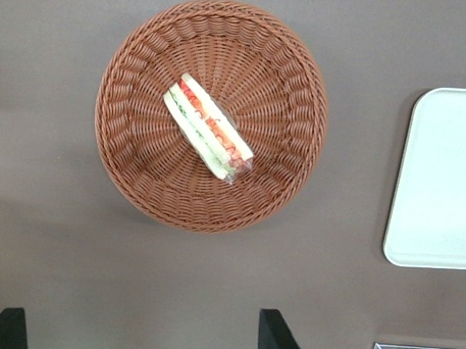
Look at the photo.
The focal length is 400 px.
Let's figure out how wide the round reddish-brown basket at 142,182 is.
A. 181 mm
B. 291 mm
B
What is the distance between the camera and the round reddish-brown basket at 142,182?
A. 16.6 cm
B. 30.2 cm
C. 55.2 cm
C
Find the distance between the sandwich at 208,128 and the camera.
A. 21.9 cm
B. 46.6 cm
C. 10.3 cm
B
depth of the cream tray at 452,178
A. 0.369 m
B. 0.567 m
B
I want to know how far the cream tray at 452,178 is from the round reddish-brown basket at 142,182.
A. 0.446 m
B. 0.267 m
A
